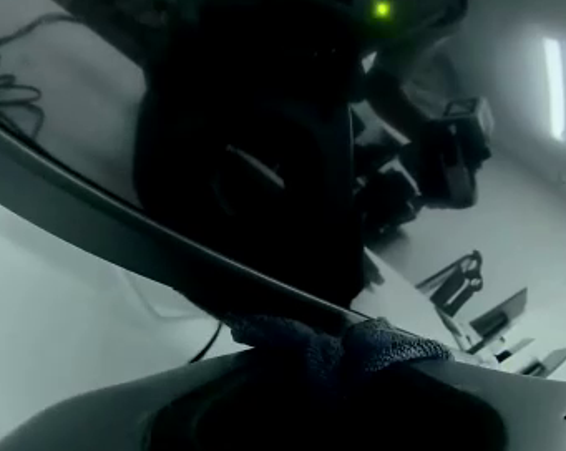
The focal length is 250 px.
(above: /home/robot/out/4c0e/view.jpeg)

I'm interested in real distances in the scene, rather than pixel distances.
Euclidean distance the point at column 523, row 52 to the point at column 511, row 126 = 23.5 cm
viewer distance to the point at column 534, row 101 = 52.1 cm
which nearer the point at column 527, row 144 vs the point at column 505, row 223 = the point at column 527, row 144
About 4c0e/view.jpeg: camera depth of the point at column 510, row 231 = 90.4 cm
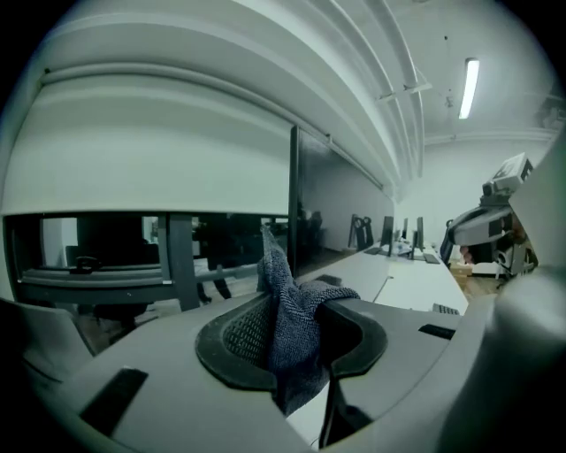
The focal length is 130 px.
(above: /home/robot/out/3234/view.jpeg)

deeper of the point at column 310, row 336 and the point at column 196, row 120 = the point at column 196, row 120
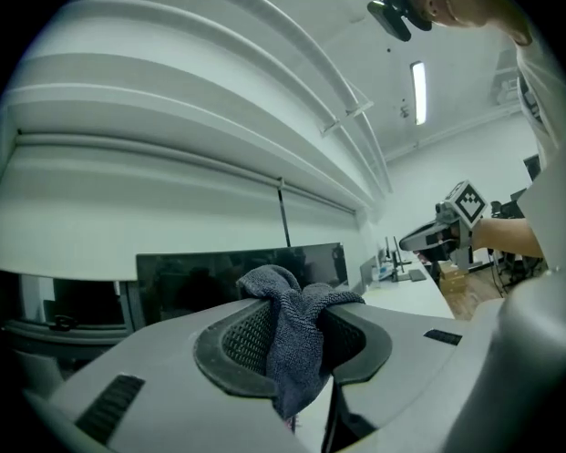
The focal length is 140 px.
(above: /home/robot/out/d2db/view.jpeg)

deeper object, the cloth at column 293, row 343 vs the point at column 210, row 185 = the point at column 210, row 185
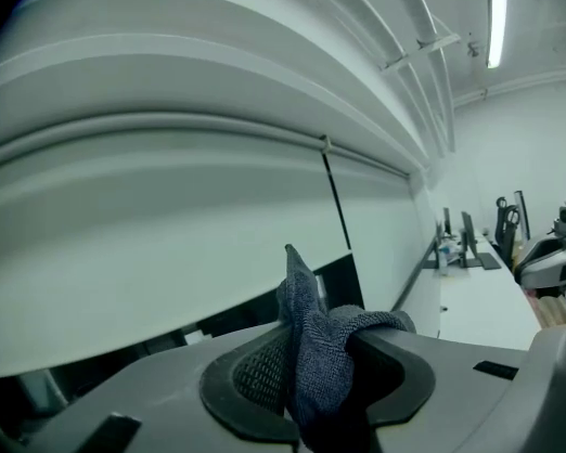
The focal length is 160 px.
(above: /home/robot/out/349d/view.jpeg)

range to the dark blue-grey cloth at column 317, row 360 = 6.7 cm
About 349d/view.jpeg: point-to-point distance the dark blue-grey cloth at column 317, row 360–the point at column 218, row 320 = 45.3 cm
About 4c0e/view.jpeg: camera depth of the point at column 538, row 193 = 79.8 cm
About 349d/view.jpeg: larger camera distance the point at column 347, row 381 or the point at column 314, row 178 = the point at column 314, row 178
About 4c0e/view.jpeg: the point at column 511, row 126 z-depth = 56.5 cm
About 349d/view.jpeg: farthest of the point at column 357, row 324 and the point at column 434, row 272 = the point at column 434, row 272
